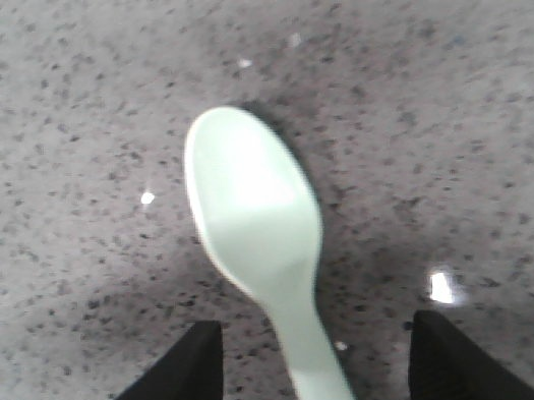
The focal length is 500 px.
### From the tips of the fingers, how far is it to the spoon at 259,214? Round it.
I estimate 0.04 meters.

